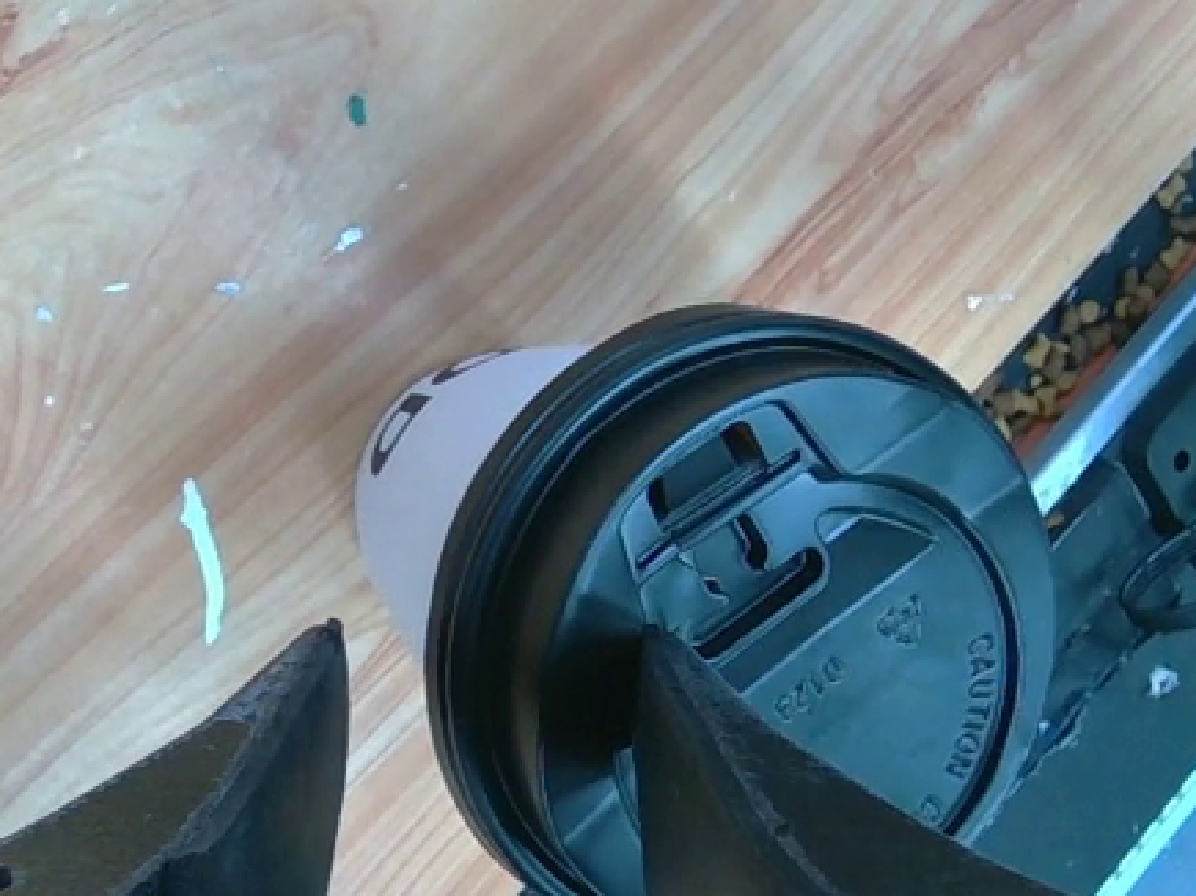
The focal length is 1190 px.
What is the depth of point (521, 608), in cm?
13.9
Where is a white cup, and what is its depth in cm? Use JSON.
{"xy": [457, 408], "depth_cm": 20.6}
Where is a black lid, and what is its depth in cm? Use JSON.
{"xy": [749, 490], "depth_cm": 14.2}
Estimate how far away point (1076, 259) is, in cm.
31.5
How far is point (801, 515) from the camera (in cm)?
14.6
